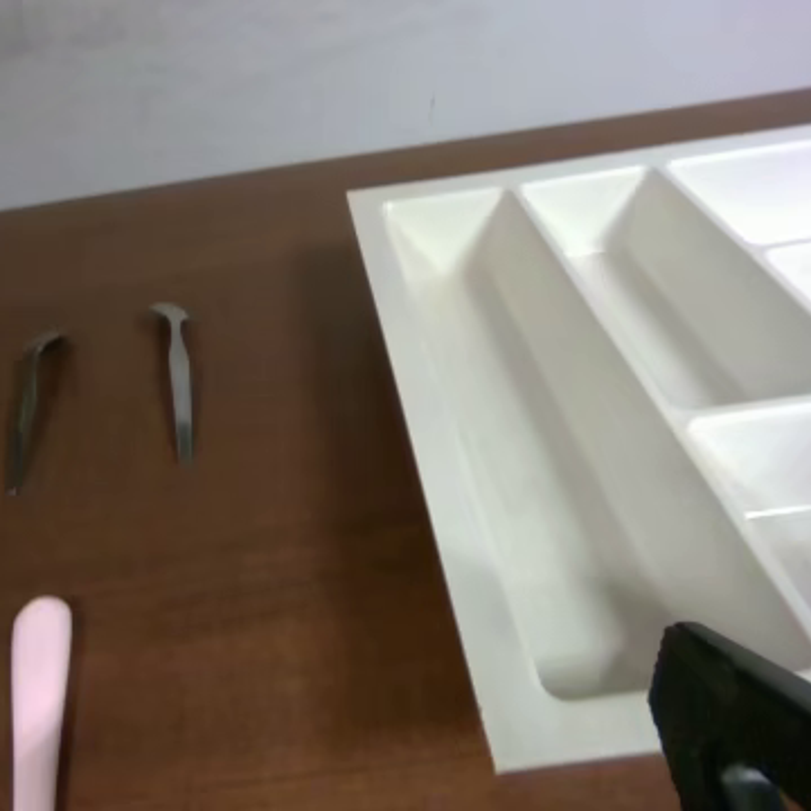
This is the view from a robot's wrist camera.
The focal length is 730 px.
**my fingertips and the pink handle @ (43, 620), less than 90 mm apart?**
no

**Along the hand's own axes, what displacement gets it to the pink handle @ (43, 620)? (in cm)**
Shift 10.1 cm to the left, 12.1 cm down and 14.1 cm forward.

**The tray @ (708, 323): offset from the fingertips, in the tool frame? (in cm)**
In the end effector's own frame, reaching the tray @ (708, 323) takes a move of 19.3 cm to the right, 4.8 cm down and 26.8 cm forward.

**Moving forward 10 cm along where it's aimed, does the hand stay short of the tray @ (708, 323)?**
yes

